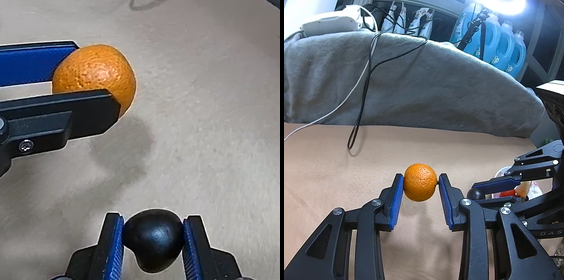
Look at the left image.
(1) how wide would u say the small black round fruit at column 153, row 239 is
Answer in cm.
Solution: 2.1 centimetres.
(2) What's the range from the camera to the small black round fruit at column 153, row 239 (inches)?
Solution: 4.3 inches.
